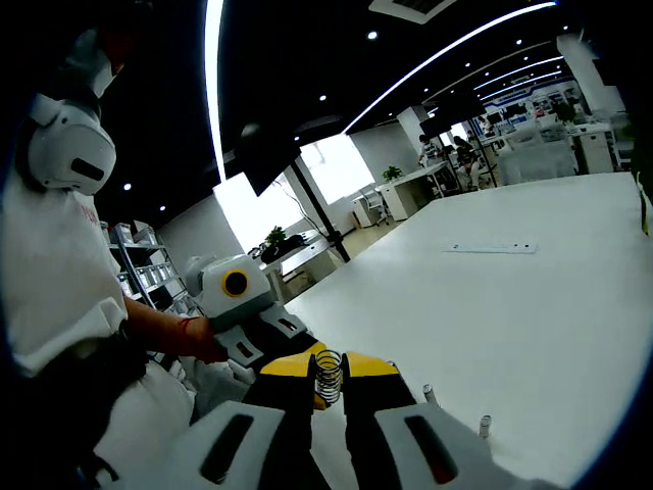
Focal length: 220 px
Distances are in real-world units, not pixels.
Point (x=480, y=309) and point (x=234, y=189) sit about 4.91 meters from each other.
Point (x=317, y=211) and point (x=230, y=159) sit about 3.99 meters from each other.
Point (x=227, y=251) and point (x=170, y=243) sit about 1.42 meters from each other.
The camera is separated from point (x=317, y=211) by 1.12 meters.
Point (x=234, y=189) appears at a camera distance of 4.30 meters.
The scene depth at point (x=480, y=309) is 0.31 meters.
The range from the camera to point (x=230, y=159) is 3.99 meters.
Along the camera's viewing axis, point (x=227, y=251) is 4.27 meters out.
